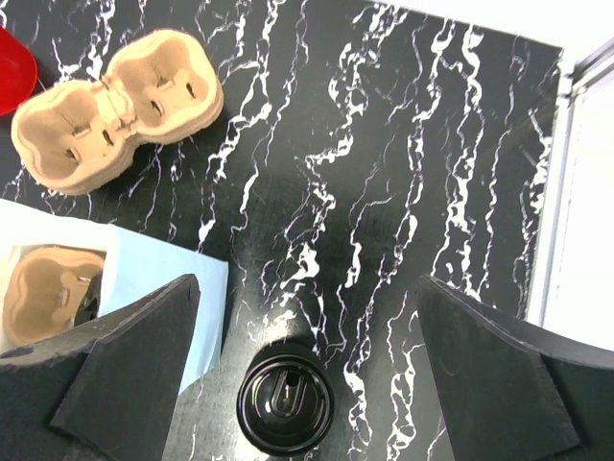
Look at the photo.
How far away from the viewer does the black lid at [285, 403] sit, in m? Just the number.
0.349
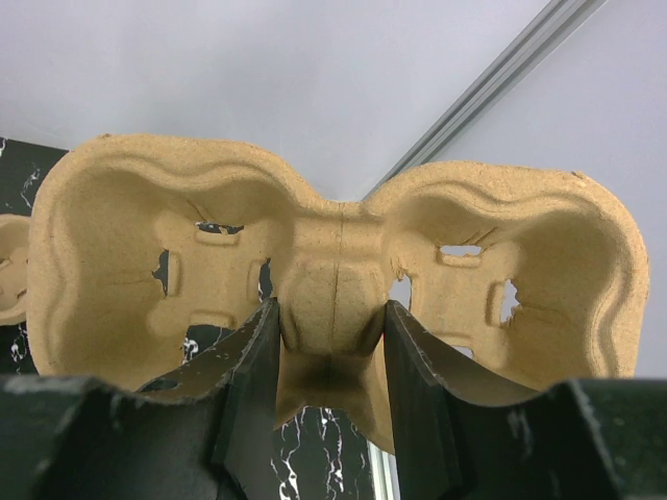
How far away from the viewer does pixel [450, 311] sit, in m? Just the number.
0.171
